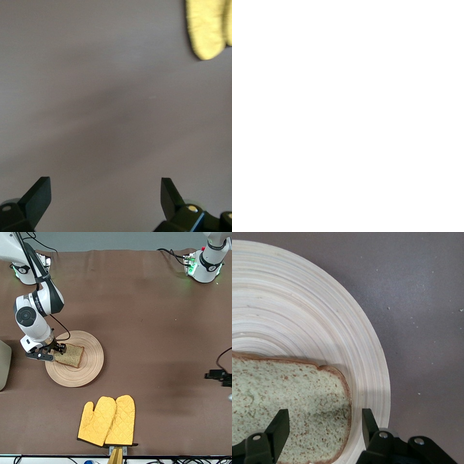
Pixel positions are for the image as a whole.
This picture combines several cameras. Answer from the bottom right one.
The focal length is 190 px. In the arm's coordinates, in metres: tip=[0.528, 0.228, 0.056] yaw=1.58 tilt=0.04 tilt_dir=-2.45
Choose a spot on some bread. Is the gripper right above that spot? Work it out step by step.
Bread: at (278, 391)
Where the gripper would land: (326, 409)
Gap right in the picture ≈ -0.047 m
Gap up in the picture ≈ 0.017 m
Picture right, in the arm's axes = (cos(yaw), sin(yaw)) = (cos(1.58), sin(1.58)) = (-0.009, 1.000)
Picture up, in the arm's axes = (-sin(yaw), cos(yaw)) = (-1.000, -0.009)
Move = gap right * picture right + gap up * picture up = -0.047 * (-0.009, 1.000) + 0.017 * (-1.000, -0.009) = (-0.017, -0.047) m
Goal = tip + move = (0.528, 0.228) + (-0.017, -0.047) = (0.511, 0.181) m
Distance to move = sqrt((-0.017)^2 + (-0.047)^2) = 0.050 m
Lined up (within 0.02 m)? 0.050 >= 0.02, so no
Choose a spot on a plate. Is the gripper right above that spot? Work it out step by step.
Plate: at (278, 304)
Where the gripper would land: (326, 409)
Gap right in the picture ≈ -0.045 m
Gap up in the picture ≈ 0.100 m
Picture right, in the arm's axes = (cos(yaw), sin(yaw)) = (cos(1.58), sin(1.58)) = (-0.009, 1.000)
Picture up, in the arm's axes = (-sin(yaw), cos(yaw)) = (-1.000, -0.009)
Move = gap right * picture right + gap up * picture up = -0.045 * (-0.009, 1.000) + 0.100 * (-1.000, -0.009) = (-0.100, -0.046) m
Goal = tip + move = (0.528, 0.228) + (-0.100, -0.046) = (0.428, 0.182) m
Distance to move = sqrt((-0.100)^2 + (-0.046)^2) = 0.110 m
Lined up (within 0.02 m)? 0.110 >= 0.02, so no
